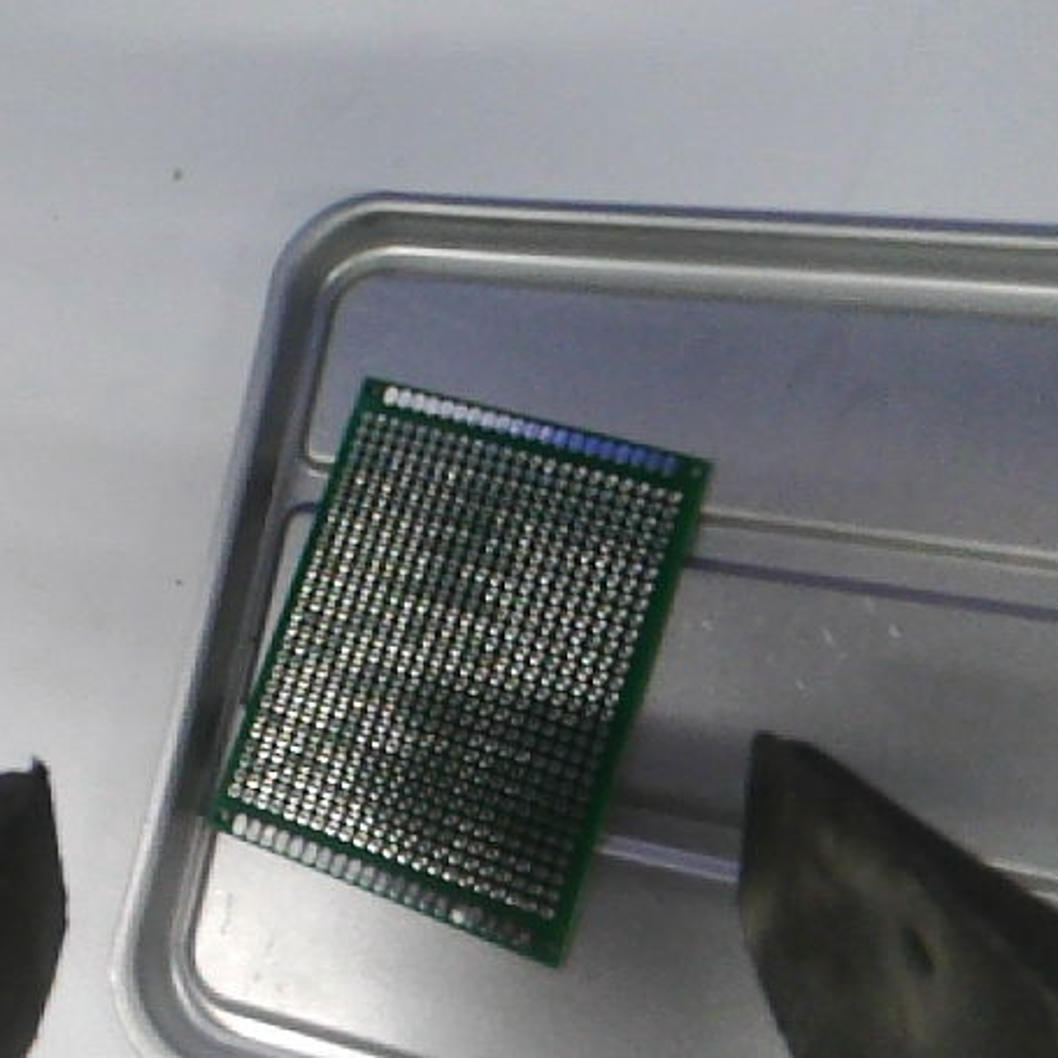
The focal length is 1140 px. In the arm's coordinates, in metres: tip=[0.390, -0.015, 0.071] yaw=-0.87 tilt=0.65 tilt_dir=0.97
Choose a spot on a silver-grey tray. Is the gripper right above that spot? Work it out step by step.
Silver-grey tray: at (905, 394)
Where the gripper would land: (489, 841)
Error right in the image ≈ 0.068 m
Error up in the image ≈ 0.065 m
Image right, in the arm's axes = (cos(yaw), sin(yaw)) = (cos(-0.87), sin(-0.87)) = (0.645, -0.764)
Image up, in the arm's axes = (-sin(yaw), cos(yaw)) = (0.764, 0.645)
Move = error right × image right + error up × image up = 0.068 × (0.645, -0.764) + 0.065 × (0.764, 0.645) = (0.094, -0.010) m
New position = tip + move = (0.390, -0.015) + (0.094, -0.010) = (0.484, -0.025) m
Distance to move = √(0.094² + (-0.010)²) = 0.095 m
Lined up (within 0.02 m)? 0.095 ≥ 0.02, so no
